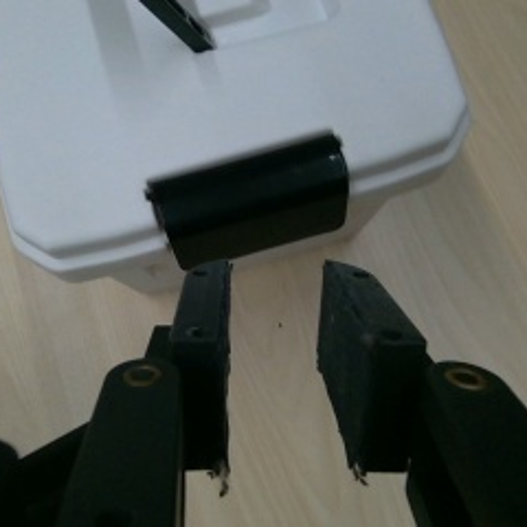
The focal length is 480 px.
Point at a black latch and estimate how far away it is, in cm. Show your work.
Position in the image: (247, 205)
Edges: (163, 228), (347, 177)
Size in the image = √((347 - 163)² + (228 - 177)²) = 191 px
Actual size ≈ 6.7 cm
Depth = focal length × actual size / size in the image = 480 × 6.7 / 191 = 16.8 cm
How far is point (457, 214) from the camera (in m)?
0.314
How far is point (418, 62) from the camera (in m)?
0.173
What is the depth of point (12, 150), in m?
0.171
